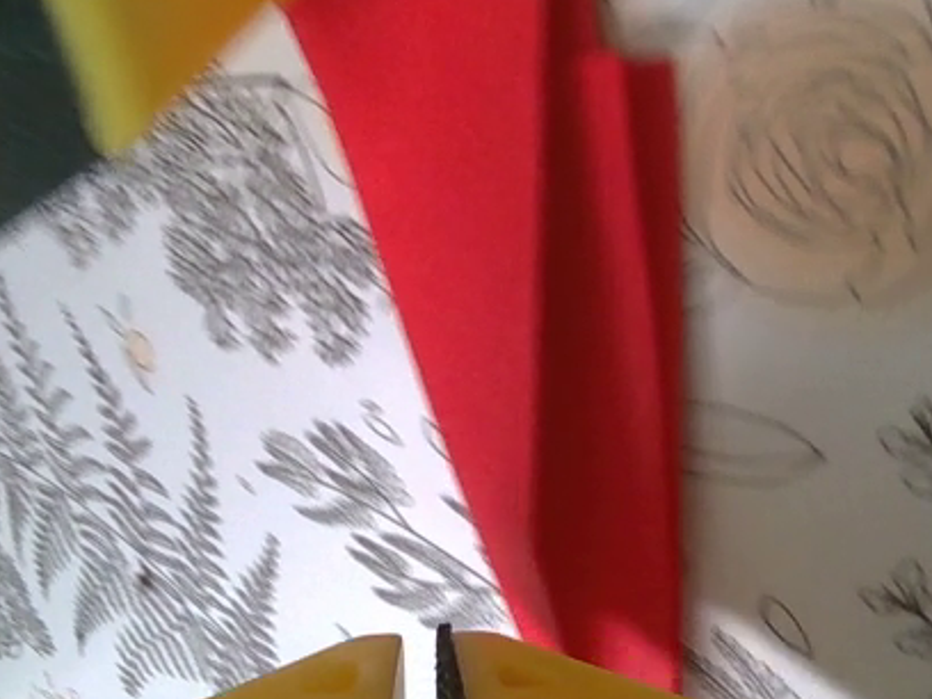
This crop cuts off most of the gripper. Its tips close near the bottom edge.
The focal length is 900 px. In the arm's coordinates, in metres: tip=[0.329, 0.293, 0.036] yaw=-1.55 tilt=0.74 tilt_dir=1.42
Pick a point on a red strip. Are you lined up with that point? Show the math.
Red strip: at (478, 172)
Going straight down, the gripper lands at: (544, 578)
Offset right in the picture ≈ -0.010 m
Offset up in the picture ≈ 0.049 m
Picture right, in the arm's axes = (cos(yaw), sin(yaw)) = (cos(-1.55), sin(-1.55)) = (0.021, -1.000)
Picture up, in the arm's axes = (-sin(yaw), cos(yaw)) = (1.000, 0.021)
Move = offset right × picture right + offset up × picture up = -0.010 × (0.021, -1.000) + 0.049 × (1.000, 0.021) = (0.049, 0.011) m
New position = tip + move = (0.329, 0.293) + (0.049, 0.011) = (0.378, 0.304) m
Length of the move = √(0.049² + 0.011²) = 0.050 m
Lined up (within 0.02 m)? 0.050 ≥ 0.02, so no
